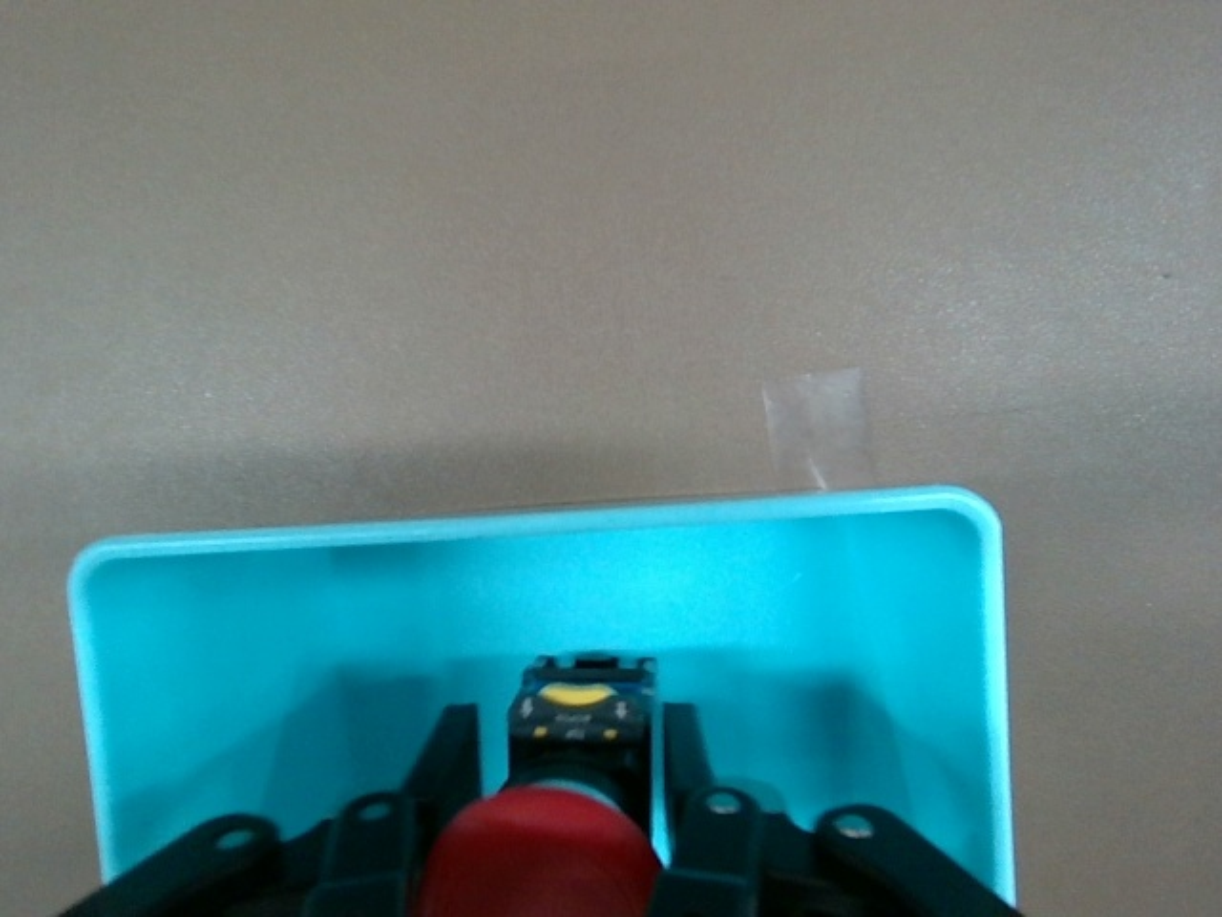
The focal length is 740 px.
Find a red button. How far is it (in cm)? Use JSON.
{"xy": [543, 856], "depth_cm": 10.5}
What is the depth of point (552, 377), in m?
0.181
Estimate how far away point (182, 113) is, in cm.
18.3
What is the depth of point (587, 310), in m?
0.179
